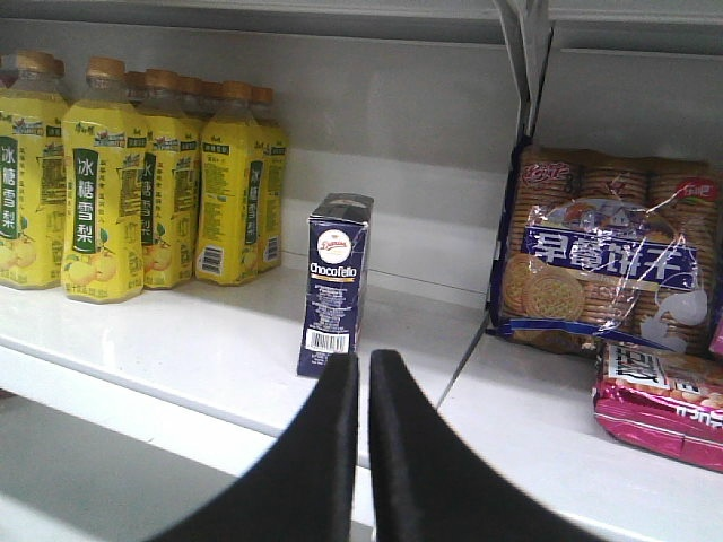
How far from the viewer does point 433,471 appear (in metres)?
0.073

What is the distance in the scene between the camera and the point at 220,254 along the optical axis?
1.948ft

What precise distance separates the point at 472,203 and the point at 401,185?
0.084 m

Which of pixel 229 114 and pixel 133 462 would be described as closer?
pixel 229 114

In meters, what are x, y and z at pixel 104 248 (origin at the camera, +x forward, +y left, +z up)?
(0.497, 0.228, 0.004)

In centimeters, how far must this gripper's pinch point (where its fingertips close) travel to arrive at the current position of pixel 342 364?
1.6

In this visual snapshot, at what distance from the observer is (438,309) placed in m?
0.609

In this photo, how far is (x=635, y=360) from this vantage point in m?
0.387

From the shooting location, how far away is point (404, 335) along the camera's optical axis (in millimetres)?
519

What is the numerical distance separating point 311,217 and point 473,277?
0.973ft

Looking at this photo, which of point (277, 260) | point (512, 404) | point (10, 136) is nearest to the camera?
point (512, 404)

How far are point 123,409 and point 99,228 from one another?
18.8 cm

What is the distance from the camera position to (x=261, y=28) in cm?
63.9

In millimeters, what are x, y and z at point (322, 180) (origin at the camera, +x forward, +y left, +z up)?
(676, 47, 90)

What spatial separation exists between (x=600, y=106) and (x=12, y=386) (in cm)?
56.1

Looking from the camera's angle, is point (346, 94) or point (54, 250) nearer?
point (54, 250)

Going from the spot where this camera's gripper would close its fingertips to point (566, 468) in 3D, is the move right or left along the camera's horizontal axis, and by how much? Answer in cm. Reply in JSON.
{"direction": "right", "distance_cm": 11.6}

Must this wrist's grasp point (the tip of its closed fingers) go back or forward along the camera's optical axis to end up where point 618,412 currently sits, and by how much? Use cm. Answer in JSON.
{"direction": "forward", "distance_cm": 22.2}

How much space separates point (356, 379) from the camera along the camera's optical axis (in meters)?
0.103

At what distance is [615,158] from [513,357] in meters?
0.200

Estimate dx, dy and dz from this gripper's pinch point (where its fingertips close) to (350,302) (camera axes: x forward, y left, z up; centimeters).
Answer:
(27.0, 0.8, -0.4)

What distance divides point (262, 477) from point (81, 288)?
493 mm

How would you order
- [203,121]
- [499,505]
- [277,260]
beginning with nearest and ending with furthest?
[499,505] → [203,121] → [277,260]

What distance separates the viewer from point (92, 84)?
487 mm

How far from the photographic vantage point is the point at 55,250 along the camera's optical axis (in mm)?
532

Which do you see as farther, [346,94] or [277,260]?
[277,260]

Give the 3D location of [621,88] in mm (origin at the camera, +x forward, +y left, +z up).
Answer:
(539, -249, 159)
